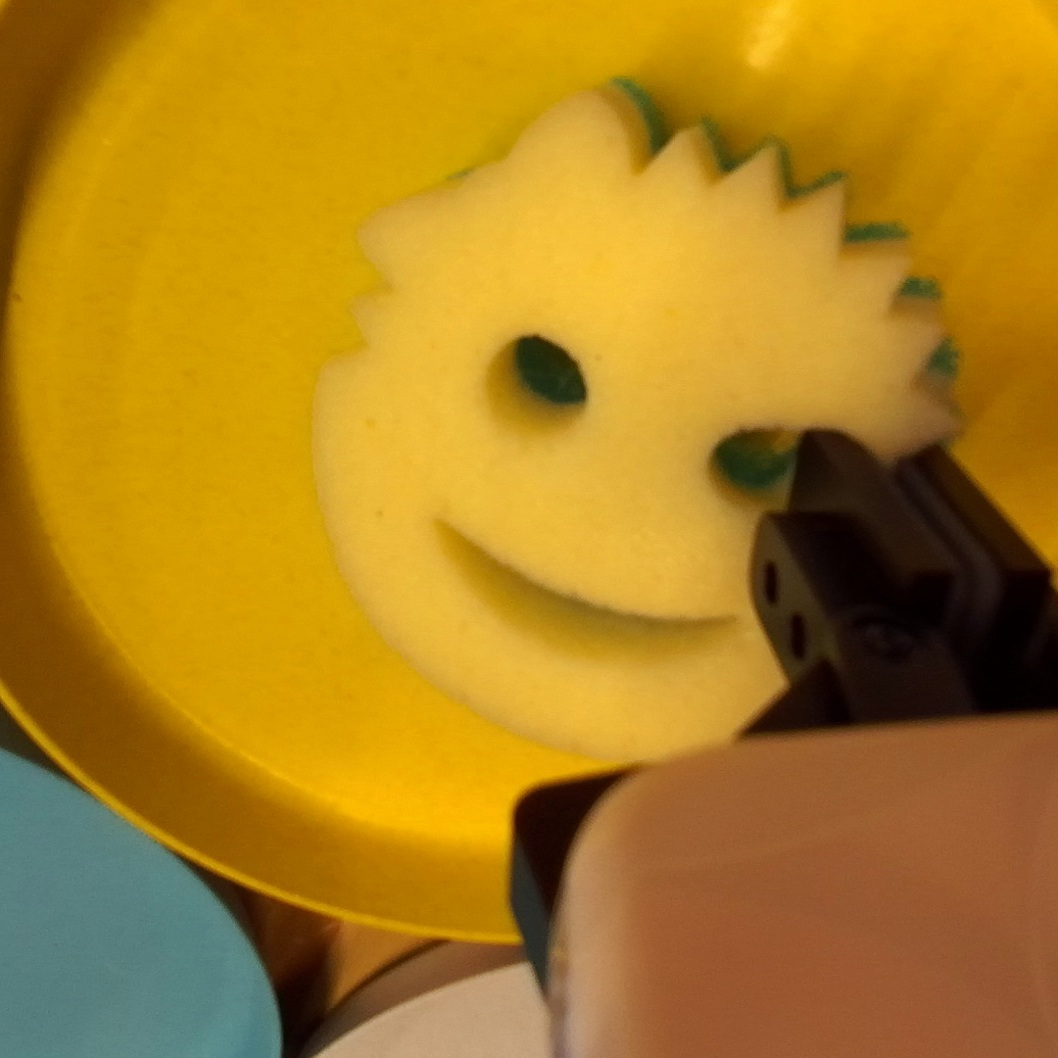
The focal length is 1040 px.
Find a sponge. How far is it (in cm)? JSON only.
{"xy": [582, 490], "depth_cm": 16.0}
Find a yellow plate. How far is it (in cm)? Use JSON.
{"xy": [158, 590], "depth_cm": 22.6}
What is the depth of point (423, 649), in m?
0.18
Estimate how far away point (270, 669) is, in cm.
24.0
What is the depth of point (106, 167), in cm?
17.8
